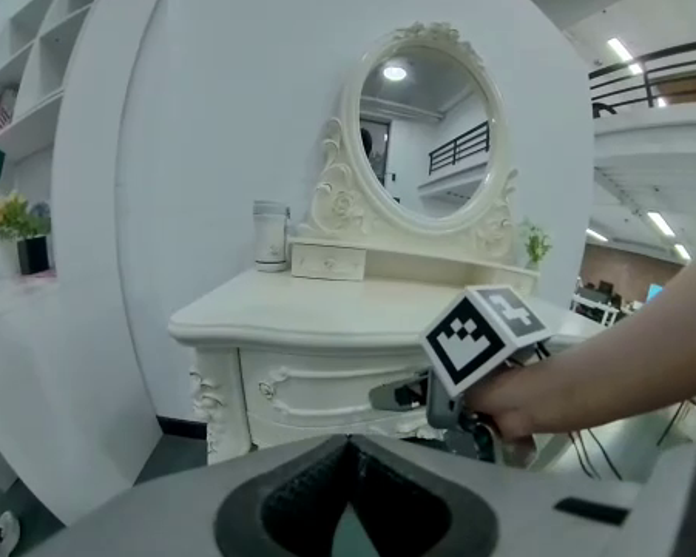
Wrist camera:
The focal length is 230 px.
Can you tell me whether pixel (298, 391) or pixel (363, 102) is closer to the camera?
pixel (298, 391)

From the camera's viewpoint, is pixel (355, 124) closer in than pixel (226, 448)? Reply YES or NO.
NO

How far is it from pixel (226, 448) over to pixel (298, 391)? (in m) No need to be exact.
0.19 m

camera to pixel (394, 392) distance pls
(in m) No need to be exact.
0.22 m

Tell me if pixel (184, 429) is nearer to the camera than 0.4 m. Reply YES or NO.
NO

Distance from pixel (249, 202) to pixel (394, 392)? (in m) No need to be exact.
0.63 m

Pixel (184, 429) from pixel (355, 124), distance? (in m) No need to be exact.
1.30 m

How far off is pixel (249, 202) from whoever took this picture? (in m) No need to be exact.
0.64 m

